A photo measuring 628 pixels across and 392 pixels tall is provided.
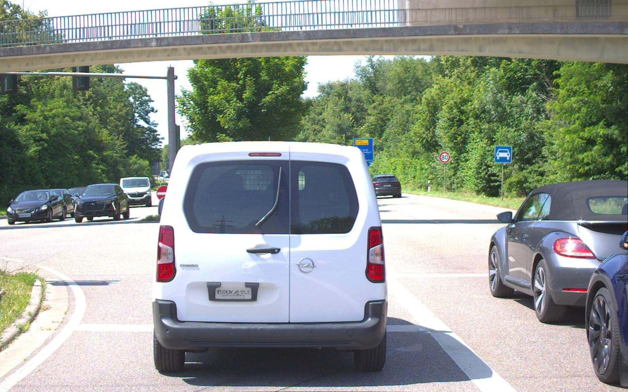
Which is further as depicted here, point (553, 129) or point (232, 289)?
point (553, 129)

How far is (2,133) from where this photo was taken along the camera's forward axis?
71235 millimetres

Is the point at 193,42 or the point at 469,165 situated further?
the point at 469,165

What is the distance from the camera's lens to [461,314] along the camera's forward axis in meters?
12.4

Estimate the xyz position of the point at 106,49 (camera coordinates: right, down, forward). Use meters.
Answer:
(-7.10, -4.92, 38.77)

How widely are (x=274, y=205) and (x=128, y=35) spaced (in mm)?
30180

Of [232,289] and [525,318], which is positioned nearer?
[232,289]

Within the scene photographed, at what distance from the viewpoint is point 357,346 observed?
7936 mm

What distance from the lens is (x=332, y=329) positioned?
799cm

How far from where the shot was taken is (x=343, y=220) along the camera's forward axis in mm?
9535

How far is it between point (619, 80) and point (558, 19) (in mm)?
8287

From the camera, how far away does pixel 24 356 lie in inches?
373

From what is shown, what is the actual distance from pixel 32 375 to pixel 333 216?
264cm

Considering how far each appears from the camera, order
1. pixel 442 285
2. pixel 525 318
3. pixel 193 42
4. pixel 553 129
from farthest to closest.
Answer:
1. pixel 553 129
2. pixel 193 42
3. pixel 442 285
4. pixel 525 318

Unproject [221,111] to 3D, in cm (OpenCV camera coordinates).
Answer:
(-389, -343, 4821)

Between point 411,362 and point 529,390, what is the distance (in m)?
1.44

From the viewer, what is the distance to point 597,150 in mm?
46607

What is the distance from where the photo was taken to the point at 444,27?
35386 millimetres

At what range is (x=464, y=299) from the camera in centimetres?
1408

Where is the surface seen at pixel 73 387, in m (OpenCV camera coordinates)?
(-1.74, 1.42, 8.16)

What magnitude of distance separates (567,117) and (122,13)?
20157 mm

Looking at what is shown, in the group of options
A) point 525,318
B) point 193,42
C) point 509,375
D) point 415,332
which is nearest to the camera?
point 509,375

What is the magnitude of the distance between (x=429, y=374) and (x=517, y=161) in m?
48.0
